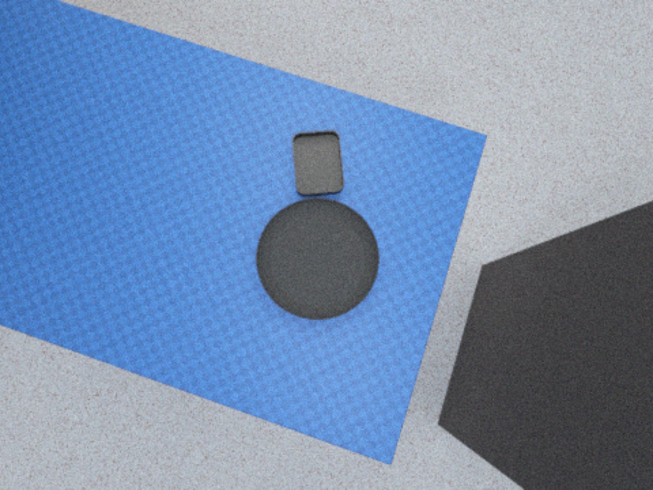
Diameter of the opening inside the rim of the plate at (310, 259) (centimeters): 18.3
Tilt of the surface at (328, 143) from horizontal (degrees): 1
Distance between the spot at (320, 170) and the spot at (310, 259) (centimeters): 14.3
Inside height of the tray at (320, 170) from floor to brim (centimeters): 1.5
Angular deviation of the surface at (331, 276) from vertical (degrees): 90
